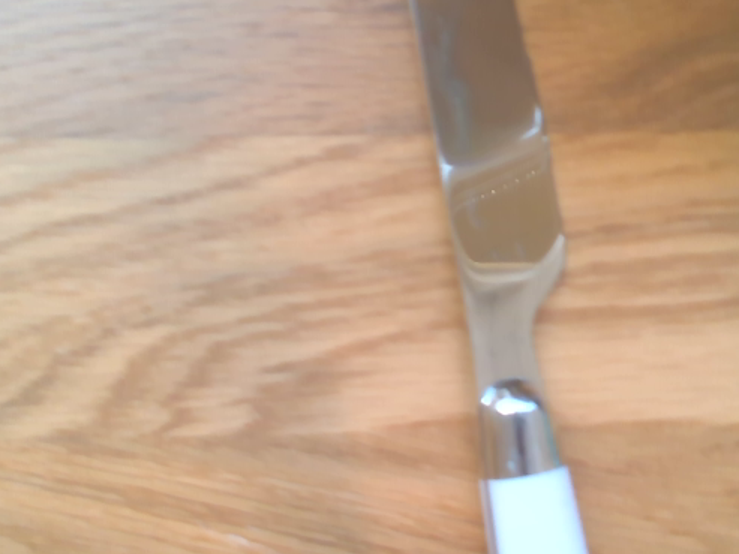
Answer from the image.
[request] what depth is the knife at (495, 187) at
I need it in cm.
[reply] 15.0
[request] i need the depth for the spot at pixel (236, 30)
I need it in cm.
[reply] 15.3
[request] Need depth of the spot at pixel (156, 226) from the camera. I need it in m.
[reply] 0.152
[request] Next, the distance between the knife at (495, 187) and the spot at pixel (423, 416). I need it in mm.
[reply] 40
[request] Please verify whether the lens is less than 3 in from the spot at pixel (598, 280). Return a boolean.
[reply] False
